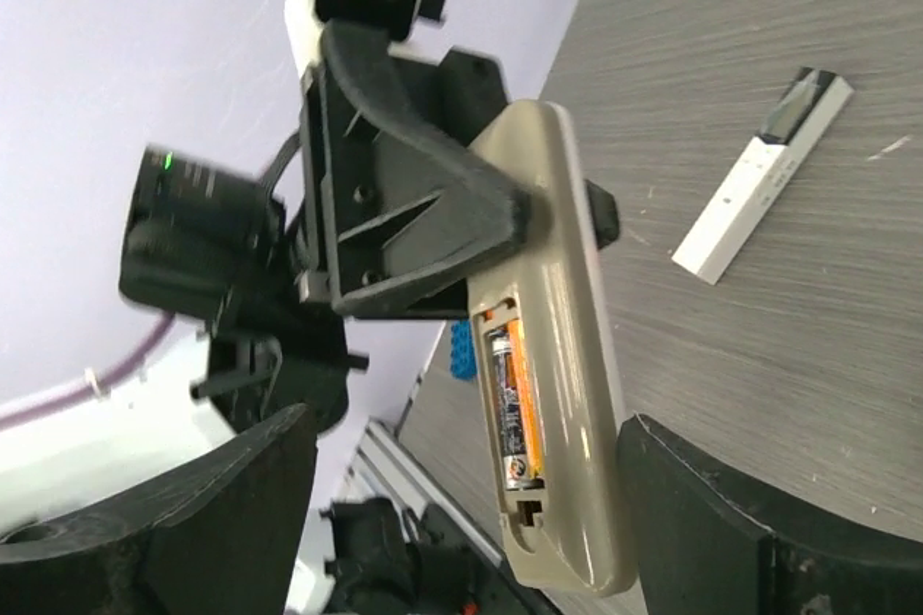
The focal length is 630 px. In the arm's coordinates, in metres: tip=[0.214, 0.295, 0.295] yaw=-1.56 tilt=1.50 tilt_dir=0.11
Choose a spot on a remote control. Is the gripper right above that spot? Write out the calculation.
Remote control: at (581, 453)
Going straight down, the gripper lands at: (535, 446)
Gap right in the picture ≈ 0.013 m
Gap up in the picture ≈ -0.005 m
Picture right, in the arm's axes = (cos(yaw), sin(yaw)) = (cos(-1.56), sin(-1.56)) = (0.011, -1.000)
Picture up, in the arm's axes = (-sin(yaw), cos(yaw)) = (1.000, 0.011)
Move = gap right * picture right + gap up * picture up = 0.013 * (0.011, -1.000) + (-0.005) * (1.000, 0.011) = (-0.005, -0.013) m
New position = tip + move = (0.214, 0.295) + (-0.005, -0.013) = (0.209, 0.282) m
Distance to move = sqrt((-0.005)^2 + (-0.013)^2) = 0.014 m
Lined up (within 0.02 m)? 0.014 < 0.02, so yes
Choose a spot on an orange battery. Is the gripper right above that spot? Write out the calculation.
Orange battery: at (514, 402)
Going straight down, the gripper lands at: (535, 446)
Gap right in the picture ≈ -0.004 m
Gap up in the picture ≈ 0.014 m
Picture right, in the arm's axes = (cos(yaw), sin(yaw)) = (cos(-1.56), sin(-1.56)) = (0.011, -1.000)
Picture up, in the arm's axes = (-sin(yaw), cos(yaw)) = (1.000, 0.011)
Move = gap right * picture right + gap up * picture up = -0.004 * (0.011, -1.000) + 0.014 * (1.000, 0.011) = (0.014, 0.004) m
New position = tip + move = (0.214, 0.295) + (0.014, 0.004) = (0.228, 0.299) m
Distance to move = sqrt(0.014^2 + 0.004^2) = 0.015 m
Lined up (within 0.02 m)? 0.015 < 0.02, so yes
